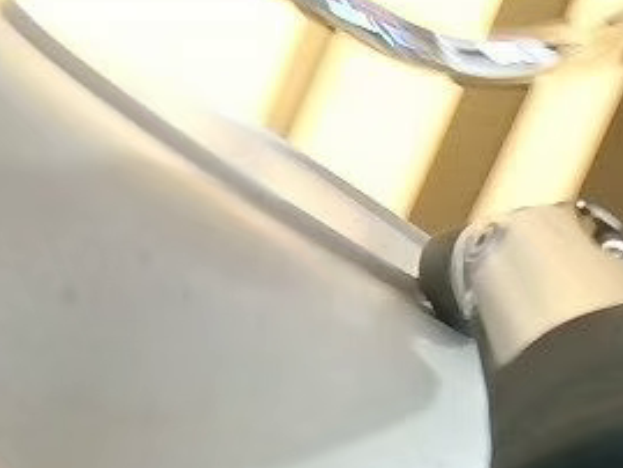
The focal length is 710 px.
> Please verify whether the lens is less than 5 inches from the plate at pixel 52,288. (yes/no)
yes
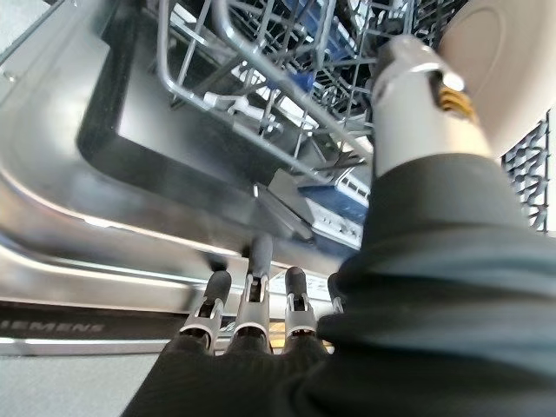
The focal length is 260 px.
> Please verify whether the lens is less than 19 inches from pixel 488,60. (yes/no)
yes
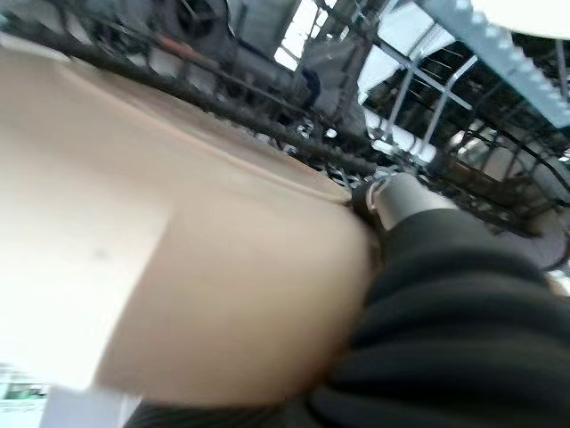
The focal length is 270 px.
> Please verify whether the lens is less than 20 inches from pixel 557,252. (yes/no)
yes
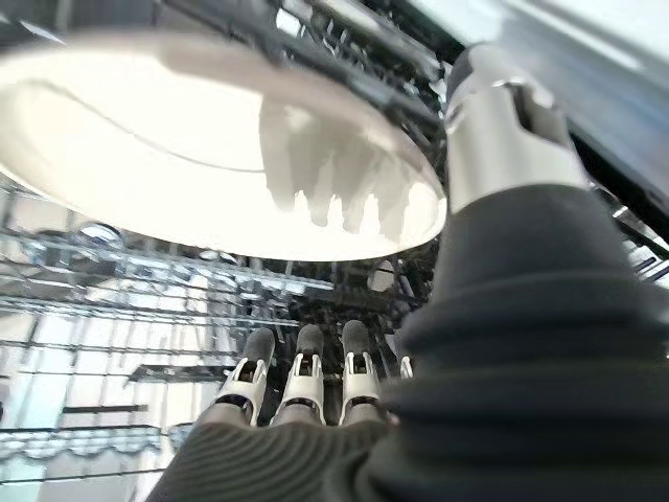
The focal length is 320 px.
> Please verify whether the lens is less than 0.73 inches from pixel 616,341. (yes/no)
no
